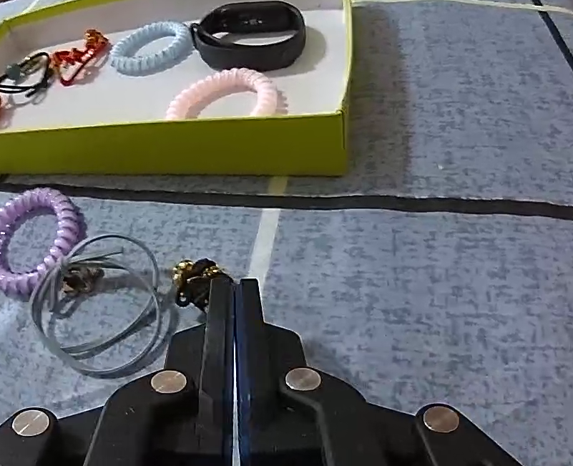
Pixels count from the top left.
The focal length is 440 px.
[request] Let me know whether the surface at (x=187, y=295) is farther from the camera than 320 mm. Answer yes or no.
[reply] No.
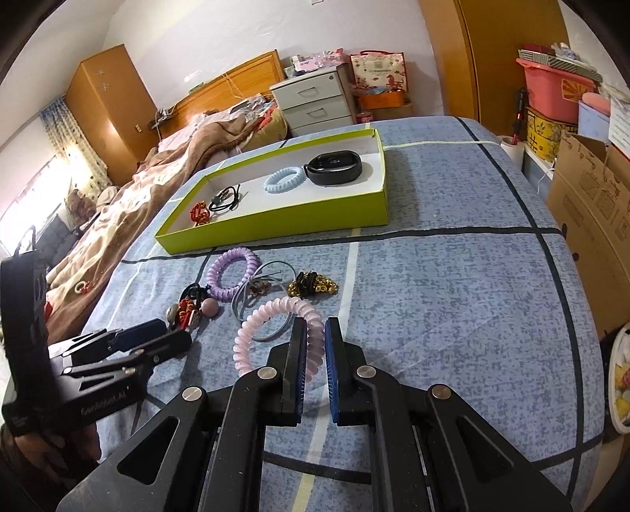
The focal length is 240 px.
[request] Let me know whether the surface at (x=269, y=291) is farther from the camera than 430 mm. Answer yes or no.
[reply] No.
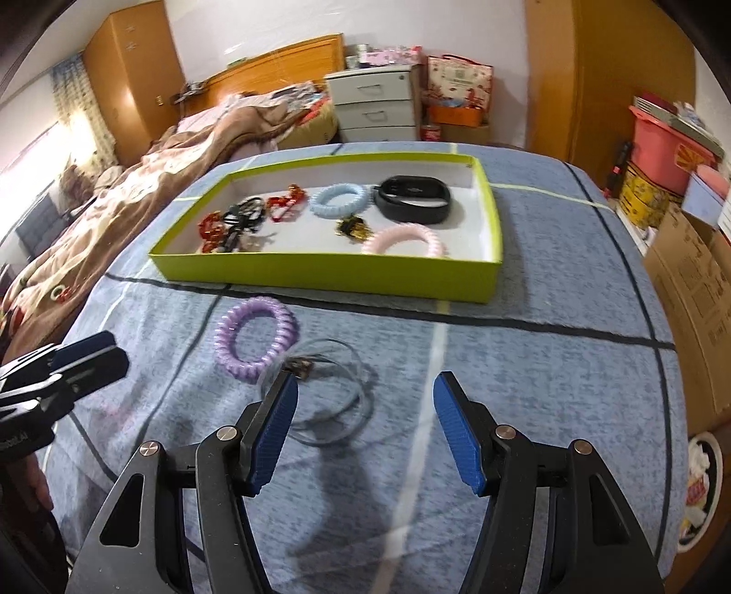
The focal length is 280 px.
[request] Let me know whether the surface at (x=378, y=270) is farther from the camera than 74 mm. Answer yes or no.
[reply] Yes.
